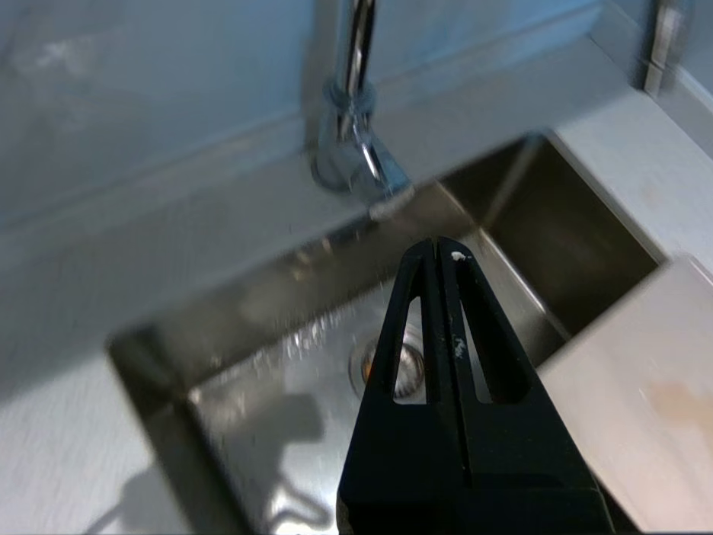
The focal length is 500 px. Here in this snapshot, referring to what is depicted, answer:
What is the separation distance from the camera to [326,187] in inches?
19.35

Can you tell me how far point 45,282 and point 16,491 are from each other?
16.0cm

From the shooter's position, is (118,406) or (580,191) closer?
(118,406)

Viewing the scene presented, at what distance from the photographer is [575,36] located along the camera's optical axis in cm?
62.9

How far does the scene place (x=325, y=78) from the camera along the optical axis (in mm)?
462

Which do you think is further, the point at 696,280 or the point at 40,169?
the point at 696,280

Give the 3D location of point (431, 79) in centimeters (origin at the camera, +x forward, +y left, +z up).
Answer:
(54.8, -8.4, 20.9)

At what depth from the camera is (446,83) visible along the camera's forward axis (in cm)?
56.6

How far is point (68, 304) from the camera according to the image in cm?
42.4

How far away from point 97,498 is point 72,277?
0.179m

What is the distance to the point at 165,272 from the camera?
1.465 ft

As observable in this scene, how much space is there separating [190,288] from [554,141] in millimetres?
425

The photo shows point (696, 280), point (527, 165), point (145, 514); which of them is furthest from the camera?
point (527, 165)

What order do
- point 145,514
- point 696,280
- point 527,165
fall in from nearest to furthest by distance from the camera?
point 145,514
point 696,280
point 527,165

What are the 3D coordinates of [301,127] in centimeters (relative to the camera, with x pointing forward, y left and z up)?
(48.9, 5.3, 13.6)

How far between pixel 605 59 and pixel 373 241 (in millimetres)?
388

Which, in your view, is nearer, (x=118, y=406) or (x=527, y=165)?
(x=118, y=406)

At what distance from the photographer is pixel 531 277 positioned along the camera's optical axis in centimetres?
70.8

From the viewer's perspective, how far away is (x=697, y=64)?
0.548m

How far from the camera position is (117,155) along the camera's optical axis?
407mm

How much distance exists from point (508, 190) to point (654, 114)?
0.199 metres

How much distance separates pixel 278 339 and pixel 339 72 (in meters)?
0.376

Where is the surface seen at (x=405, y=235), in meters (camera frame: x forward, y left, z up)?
(0.616, -0.062, 0.040)
